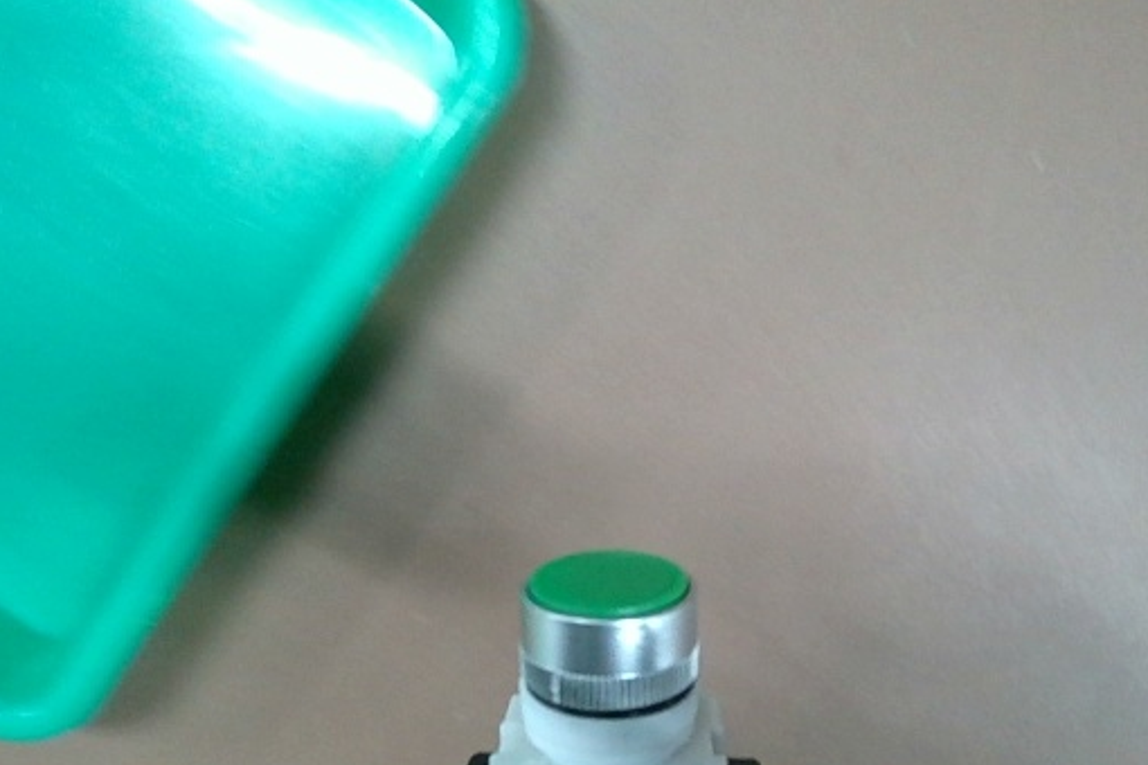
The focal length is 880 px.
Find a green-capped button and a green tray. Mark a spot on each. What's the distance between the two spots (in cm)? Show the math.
Green-capped button: at (599, 581), depth ~ 13.6 cm
Green tray: at (199, 154), depth ~ 23.0 cm
Gap in the image plane ~ 15.6 cm
Depth gap = 23.0 - 13.6 = 9.4 cm
Straight-line distance = sqrt(gap in the image plane**2 + depth gap**2) = sqrt(15.6**2 + 9.4**2) = 18.2 cm
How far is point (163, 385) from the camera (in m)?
0.243
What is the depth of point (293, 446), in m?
0.248
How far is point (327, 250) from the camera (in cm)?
23.4
